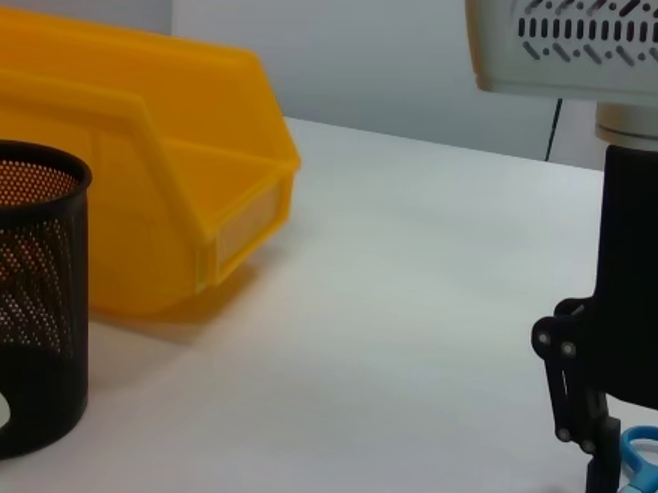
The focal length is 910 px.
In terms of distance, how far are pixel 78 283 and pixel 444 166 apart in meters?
0.465

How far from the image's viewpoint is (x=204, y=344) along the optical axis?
451 millimetres

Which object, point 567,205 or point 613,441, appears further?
point 567,205

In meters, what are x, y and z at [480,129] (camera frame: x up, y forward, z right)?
(0.119, 0.922, 0.153)

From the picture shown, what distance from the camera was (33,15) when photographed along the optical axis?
55.4 centimetres

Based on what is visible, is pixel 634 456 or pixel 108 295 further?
pixel 108 295

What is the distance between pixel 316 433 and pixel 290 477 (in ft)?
0.107

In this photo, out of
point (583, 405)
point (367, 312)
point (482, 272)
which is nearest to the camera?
point (583, 405)

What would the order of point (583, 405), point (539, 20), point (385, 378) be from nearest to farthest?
point (539, 20) < point (583, 405) < point (385, 378)

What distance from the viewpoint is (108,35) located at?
0.543 metres

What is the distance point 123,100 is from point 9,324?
0.391 ft

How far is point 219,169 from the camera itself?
21.34 inches

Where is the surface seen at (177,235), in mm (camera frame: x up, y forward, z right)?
(5, 428, -71)

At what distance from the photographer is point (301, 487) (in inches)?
14.06

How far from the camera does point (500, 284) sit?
1.831ft

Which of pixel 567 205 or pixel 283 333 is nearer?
pixel 283 333

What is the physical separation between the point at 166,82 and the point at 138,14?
1.040 feet

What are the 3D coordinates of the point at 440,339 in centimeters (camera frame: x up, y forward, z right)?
(-5.0, 48.4, 5.9)

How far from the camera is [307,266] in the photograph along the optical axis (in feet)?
1.807

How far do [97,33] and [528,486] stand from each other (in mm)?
358

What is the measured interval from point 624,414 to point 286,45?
0.572 m

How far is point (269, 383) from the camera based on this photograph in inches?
16.70

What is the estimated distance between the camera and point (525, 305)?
0.535 meters
